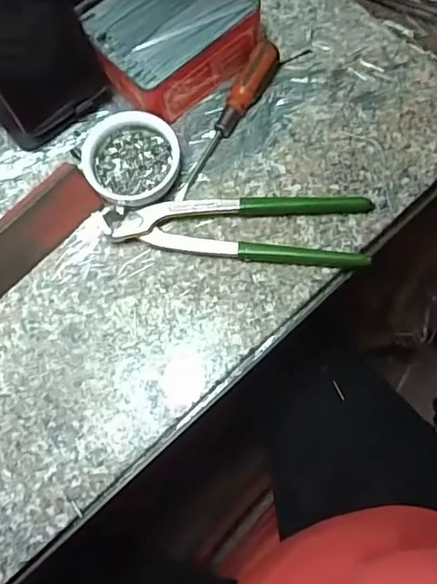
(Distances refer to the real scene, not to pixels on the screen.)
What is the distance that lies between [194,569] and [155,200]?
2.521 ft

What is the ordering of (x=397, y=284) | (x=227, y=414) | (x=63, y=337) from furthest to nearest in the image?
(x=227, y=414)
(x=397, y=284)
(x=63, y=337)

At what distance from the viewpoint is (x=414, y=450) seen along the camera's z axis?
1.631ft

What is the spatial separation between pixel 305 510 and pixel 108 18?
1.536 ft

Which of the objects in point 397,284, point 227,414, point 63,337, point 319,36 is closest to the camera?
point 63,337

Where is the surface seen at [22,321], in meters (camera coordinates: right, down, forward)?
(-0.147, 0.023, 0.415)

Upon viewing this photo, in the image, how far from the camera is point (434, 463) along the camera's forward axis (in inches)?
19.45

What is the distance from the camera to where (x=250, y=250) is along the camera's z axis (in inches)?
16.08

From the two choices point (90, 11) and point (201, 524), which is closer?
point (90, 11)

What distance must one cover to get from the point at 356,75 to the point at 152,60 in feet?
0.549

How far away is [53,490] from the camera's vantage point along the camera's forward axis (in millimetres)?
375

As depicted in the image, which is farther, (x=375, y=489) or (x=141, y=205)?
(x=375, y=489)

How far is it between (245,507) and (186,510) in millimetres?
110

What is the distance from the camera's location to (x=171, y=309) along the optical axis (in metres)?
0.409

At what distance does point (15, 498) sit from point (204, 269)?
0.210 meters

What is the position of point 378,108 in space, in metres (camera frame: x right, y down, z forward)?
(0.131, -0.150, 0.452)

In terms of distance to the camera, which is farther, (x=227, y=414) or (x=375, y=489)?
(x=227, y=414)

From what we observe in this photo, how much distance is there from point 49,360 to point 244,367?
14.3 centimetres

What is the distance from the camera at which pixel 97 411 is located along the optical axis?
0.390 metres

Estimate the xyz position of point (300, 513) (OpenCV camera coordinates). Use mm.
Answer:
(81, 220, 528)

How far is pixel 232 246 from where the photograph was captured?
1.362ft

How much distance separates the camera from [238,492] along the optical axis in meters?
0.997

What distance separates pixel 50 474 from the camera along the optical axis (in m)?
0.379
